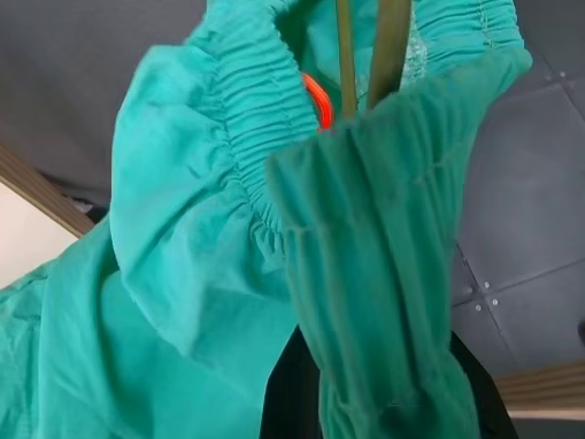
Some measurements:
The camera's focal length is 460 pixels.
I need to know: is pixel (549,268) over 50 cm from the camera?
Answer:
Yes
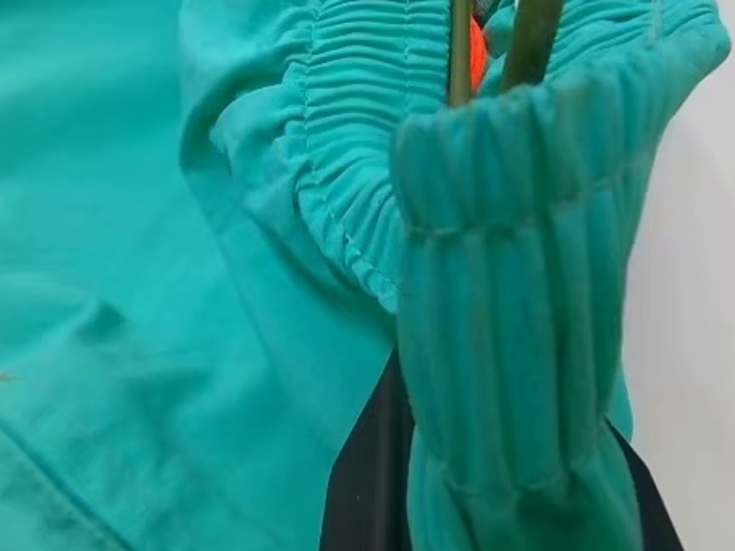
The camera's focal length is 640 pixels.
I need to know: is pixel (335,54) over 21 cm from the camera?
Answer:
No
